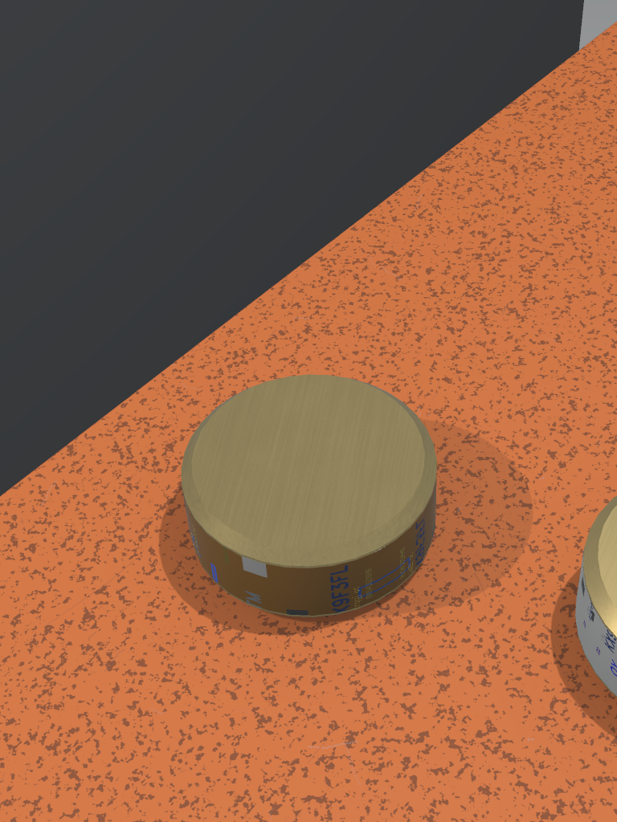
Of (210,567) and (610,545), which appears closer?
(610,545)

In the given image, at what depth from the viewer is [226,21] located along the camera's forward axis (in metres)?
0.86

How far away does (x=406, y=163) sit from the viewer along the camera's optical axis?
1.10m

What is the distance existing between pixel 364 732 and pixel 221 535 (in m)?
0.07

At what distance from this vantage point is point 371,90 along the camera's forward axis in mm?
1015

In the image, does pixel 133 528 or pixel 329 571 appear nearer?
pixel 329 571

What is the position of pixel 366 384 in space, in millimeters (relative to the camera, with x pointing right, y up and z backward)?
(20, 9, -464)

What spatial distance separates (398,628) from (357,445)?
0.200ft

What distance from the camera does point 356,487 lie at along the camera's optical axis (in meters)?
0.43

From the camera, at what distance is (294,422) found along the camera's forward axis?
0.45 metres

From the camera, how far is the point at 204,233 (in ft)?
3.08

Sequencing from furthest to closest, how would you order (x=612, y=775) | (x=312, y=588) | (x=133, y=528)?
1. (x=133, y=528)
2. (x=312, y=588)
3. (x=612, y=775)

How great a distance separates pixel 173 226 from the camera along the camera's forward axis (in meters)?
0.91

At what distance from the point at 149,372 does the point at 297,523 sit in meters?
0.56

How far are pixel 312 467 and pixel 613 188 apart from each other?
233 millimetres

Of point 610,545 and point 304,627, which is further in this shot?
point 304,627

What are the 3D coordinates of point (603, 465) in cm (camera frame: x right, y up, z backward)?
(10.5, -1.9, -47.9)

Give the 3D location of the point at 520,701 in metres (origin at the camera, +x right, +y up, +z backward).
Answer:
(0.065, -0.090, -0.414)

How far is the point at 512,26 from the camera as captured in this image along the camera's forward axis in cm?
113.2

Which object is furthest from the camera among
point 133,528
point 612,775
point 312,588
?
point 133,528

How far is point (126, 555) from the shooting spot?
0.46m

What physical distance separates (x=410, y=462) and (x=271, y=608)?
0.07m

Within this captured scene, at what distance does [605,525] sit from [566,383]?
0.341 ft
